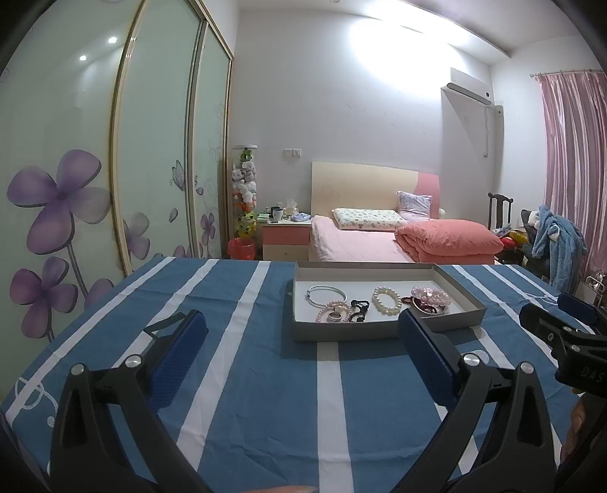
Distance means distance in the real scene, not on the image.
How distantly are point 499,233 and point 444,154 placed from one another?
1125 mm

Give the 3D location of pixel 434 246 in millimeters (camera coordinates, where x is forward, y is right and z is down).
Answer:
(1236, 787, -4)

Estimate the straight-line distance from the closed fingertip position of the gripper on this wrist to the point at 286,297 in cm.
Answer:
28.6

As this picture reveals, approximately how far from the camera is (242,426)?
0.168 meters

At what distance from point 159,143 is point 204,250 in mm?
971

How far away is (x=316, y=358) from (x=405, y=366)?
0.116 meters

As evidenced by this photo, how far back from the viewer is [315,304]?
383mm

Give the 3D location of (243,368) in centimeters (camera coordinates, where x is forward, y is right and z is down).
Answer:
(24.5, -7.1, 14.4)

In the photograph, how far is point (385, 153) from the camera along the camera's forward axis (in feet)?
7.403

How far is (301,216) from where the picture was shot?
2.228 meters

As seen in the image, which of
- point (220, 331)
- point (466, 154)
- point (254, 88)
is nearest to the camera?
point (220, 331)

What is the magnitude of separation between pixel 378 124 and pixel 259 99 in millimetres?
1279

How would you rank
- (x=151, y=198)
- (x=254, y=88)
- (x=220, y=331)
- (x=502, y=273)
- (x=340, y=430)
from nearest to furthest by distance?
(x=340, y=430)
(x=220, y=331)
(x=502, y=273)
(x=151, y=198)
(x=254, y=88)

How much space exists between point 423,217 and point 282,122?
68.90 inches

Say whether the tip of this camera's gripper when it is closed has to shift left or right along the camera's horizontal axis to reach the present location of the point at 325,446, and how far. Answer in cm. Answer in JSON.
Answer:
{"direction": "right", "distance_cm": 2.1}

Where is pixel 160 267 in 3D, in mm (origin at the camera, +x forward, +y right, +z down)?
(492, -348, 48)

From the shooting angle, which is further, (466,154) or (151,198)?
(466,154)

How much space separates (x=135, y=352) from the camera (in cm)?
23.2

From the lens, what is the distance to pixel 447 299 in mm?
363

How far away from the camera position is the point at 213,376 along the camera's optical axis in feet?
0.740

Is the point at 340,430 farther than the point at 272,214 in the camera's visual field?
No

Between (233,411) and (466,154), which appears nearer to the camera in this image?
(233,411)

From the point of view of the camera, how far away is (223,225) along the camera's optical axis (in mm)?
2300

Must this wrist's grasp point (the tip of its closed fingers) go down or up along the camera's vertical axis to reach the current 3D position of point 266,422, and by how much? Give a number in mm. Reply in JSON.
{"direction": "down", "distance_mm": 134}

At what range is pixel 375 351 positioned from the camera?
0.278m

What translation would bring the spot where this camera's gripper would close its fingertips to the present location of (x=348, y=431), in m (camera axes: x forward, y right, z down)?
(0.037, 0.043, 0.141)

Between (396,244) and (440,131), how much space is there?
1.708 meters
